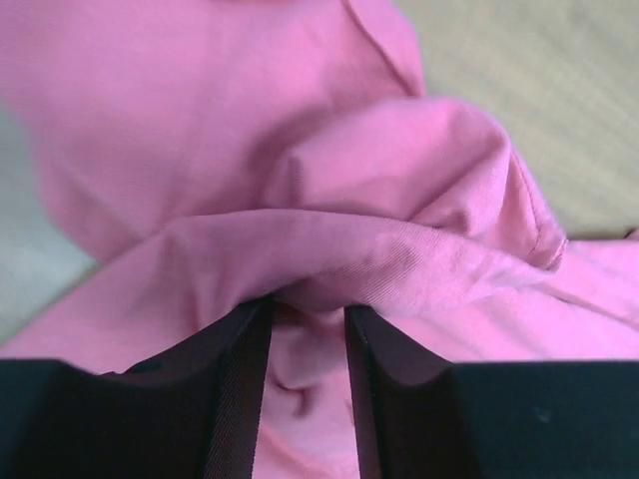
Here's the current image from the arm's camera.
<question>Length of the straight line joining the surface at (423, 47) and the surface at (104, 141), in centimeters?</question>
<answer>The distance is about 14.4 centimeters.</answer>
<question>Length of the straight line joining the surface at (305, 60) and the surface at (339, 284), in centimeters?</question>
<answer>The distance is about 9.0 centimeters.</answer>
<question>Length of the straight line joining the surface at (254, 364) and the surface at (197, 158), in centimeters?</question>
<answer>The distance is about 8.1 centimeters.</answer>
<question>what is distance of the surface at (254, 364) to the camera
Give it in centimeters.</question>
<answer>I'd say 11.6 centimeters.</answer>
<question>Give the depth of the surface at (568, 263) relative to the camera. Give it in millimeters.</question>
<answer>About 203 millimeters.</answer>
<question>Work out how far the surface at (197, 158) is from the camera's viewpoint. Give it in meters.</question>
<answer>It's roughly 0.149 meters from the lens.</answer>
